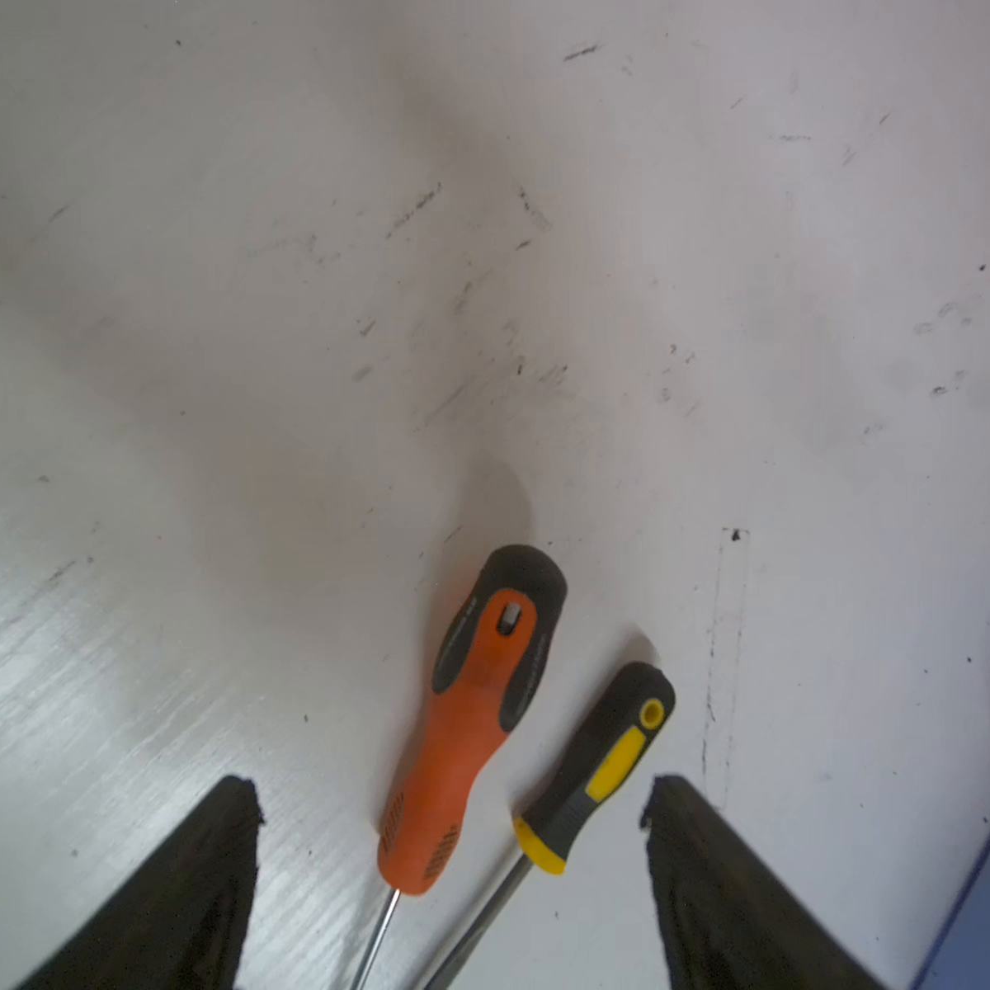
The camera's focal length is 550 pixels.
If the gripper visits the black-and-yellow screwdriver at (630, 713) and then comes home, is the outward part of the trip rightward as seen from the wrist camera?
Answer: yes
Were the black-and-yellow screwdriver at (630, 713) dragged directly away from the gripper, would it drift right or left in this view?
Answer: right
